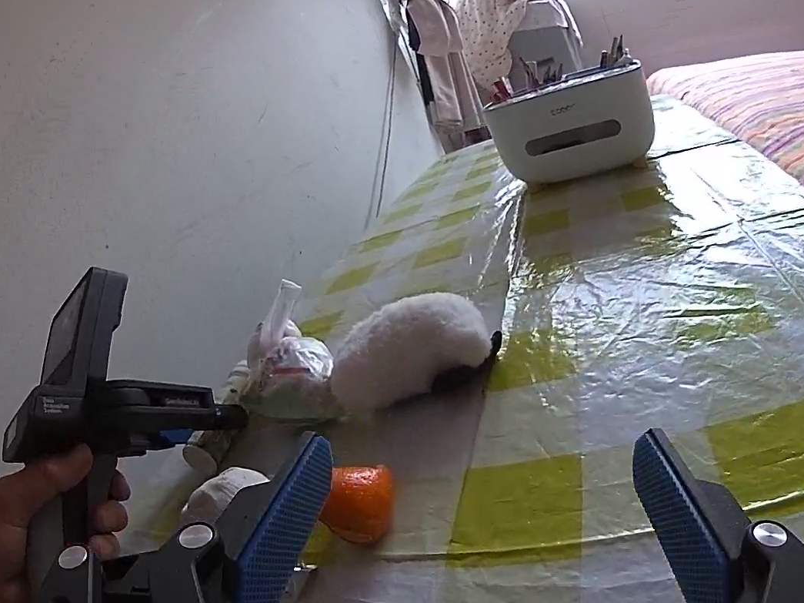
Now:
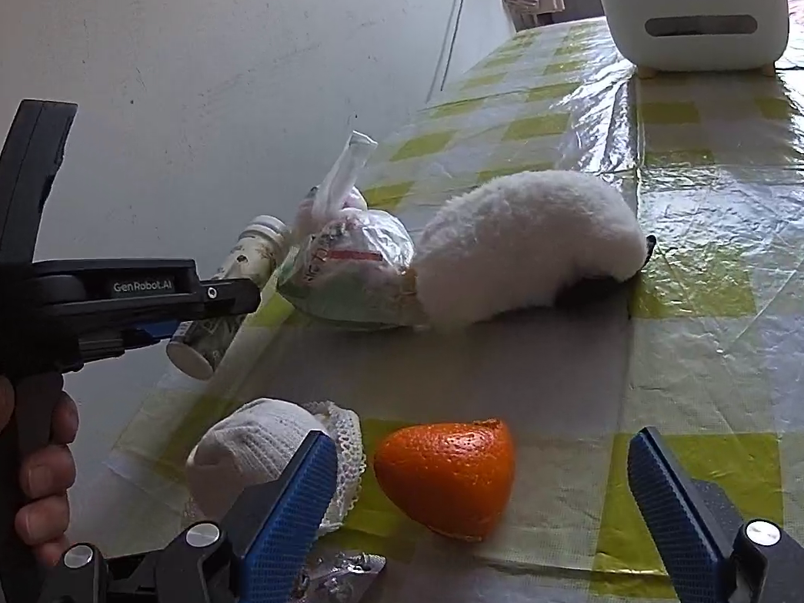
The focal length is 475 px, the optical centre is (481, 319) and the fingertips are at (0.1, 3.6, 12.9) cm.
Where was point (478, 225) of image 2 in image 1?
[368, 340]
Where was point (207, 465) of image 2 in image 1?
[195, 509]
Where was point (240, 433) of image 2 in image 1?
[218, 485]
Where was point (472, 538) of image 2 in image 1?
[365, 539]
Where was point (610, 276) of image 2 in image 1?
[465, 365]
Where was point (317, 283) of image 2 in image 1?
[266, 393]
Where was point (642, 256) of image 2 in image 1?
[487, 347]
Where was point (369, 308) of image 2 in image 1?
[305, 408]
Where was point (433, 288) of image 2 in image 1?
[343, 388]
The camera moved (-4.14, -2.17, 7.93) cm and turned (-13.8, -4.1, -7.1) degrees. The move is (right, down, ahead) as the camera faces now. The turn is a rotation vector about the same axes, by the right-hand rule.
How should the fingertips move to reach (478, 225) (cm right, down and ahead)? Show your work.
In image 1: (368, 340)
Lens distortion: small
With the camera's turn undone = (368, 340) rotated by (13.8, 4.1, 7.1) degrees = (407, 213)
Shift in x = 407 − 478 = -71 px
Pixels from centre = 407 − 481 = -74 px
Depth = (focal length × move right − pixels from centre × move ahead) ÷ shift = (475 × (-4.14) − (-74) × 7.93) ÷ (-71) = (-1966.5 − (-586.82)) ÷ (-71) = -1379.68 ÷ (-71) = 19.4 cm
Right of the camera = (x − centre x) × depth ÷ focal length = (478 − 481) × 19.4 ÷ 475 = -0.1 cm
Down from the camera = (y − centre y) × depth ÷ focal length = (225 − 319) × 19.4 ÷ 475 = -3.8 cm
Offset = (right, down, depth) − fingertips = (-0.1, -3.8, 19.4) − (0.1, 3.6, 12.9) = (-0.2, -7.4, 6.5) cm
Between the fingers? no
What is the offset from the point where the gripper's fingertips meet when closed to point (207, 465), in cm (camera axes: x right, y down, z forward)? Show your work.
In image 1: (195, 509)
Lens distortion: too large to triangulate
Depth by eye ≈ 13.6 cm
Right of the camera ≈ -9.3 cm
Down from the camera ≈ 4.9 cm
Offset = (right, down, depth) − fingertips = (-9.3, 4.9, 13.6) − (0.1, 3.6, 12.9) = (-9.4, 1.3, 0.7) cm
Between the fingers? no
